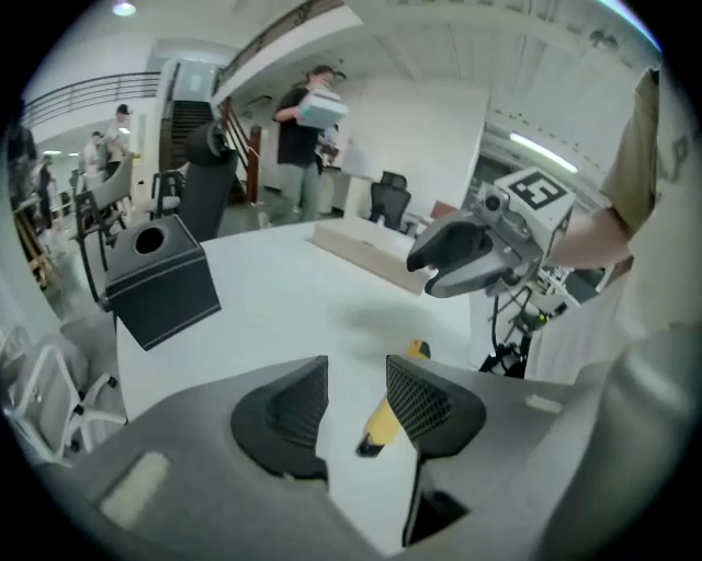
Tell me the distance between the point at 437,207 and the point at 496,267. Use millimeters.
2420 mm.
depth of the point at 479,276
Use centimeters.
12.9 cm.
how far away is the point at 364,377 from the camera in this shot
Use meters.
0.180 m.
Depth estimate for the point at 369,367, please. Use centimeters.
19.2 cm.
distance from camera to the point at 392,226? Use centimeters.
197.1 cm.
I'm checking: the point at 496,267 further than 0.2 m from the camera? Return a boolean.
False
